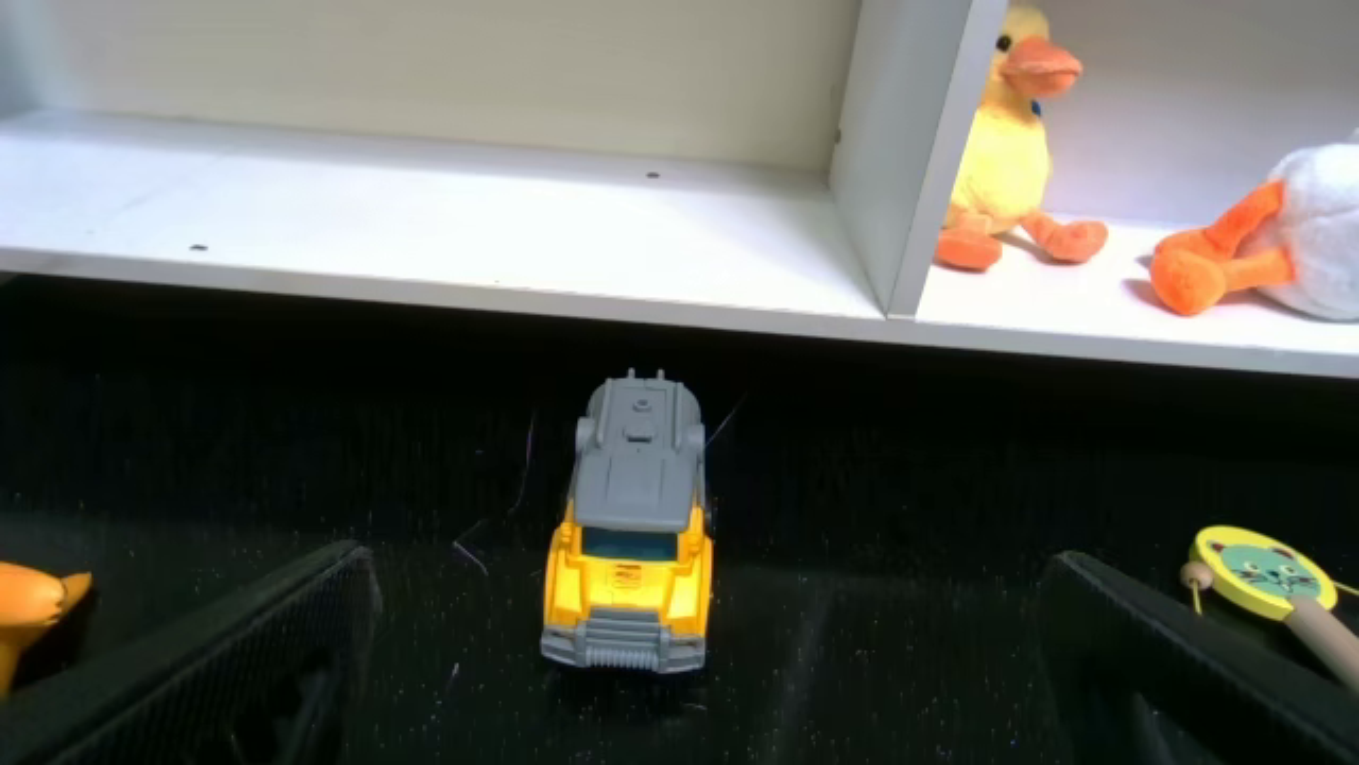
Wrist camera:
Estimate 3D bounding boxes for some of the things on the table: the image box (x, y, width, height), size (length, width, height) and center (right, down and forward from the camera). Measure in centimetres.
- yellow toy truck: [541, 370, 172, 304], [8.9, 5.5, 7.4], [-1.7, 5.7, 25.6] cm

